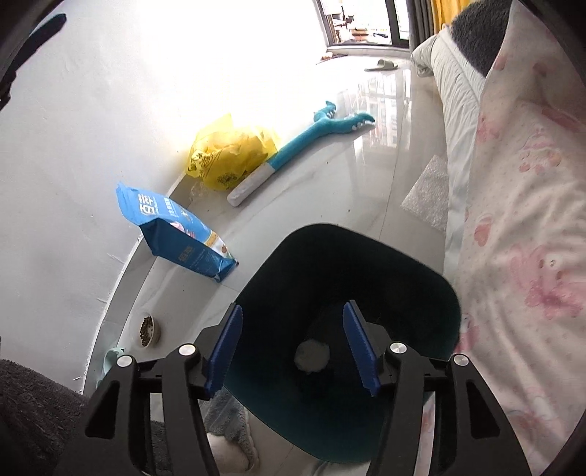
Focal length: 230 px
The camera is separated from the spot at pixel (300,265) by 0.285 meters.
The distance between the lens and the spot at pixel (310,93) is 1.019 meters.
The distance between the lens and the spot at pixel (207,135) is 0.685 meters.
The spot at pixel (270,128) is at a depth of 0.716 meters.
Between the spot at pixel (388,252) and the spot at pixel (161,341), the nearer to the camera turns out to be the spot at pixel (388,252).
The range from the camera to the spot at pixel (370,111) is 0.808 meters.
